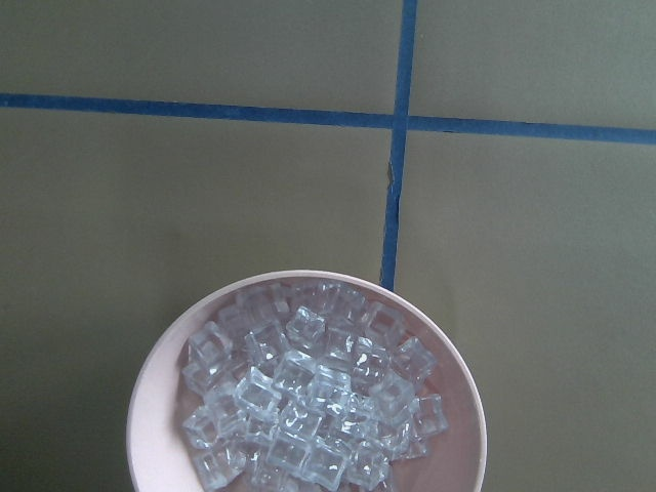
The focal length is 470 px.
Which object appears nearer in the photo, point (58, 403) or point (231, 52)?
point (231, 52)

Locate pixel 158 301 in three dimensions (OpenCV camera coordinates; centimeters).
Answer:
(-13.0, 4.4, 36.0)

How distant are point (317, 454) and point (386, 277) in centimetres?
13.1

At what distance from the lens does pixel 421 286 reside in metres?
0.352

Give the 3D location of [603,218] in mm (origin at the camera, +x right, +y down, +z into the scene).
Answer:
(199, -19, 344)

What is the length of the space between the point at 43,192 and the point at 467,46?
329 millimetres

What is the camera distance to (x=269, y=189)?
1.145 ft

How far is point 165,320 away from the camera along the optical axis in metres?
0.362

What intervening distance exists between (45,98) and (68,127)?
0.026 meters

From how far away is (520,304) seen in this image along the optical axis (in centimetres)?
35.2

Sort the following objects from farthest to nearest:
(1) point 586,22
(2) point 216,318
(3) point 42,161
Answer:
(3) point 42,161, (1) point 586,22, (2) point 216,318

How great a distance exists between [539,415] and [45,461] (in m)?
0.389

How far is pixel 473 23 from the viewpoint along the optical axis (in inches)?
13.10

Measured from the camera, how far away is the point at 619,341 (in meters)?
0.352

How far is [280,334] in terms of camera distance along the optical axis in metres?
0.301

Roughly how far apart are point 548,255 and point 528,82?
0.125 m

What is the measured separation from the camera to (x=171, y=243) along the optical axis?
356 mm

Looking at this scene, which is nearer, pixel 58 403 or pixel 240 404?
pixel 240 404

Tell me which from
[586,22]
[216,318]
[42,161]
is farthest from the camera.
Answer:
[42,161]

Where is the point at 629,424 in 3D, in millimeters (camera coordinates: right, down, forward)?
(228, 137, 358)

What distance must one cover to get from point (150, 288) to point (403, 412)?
20.6cm

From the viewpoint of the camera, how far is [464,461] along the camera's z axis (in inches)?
11.02
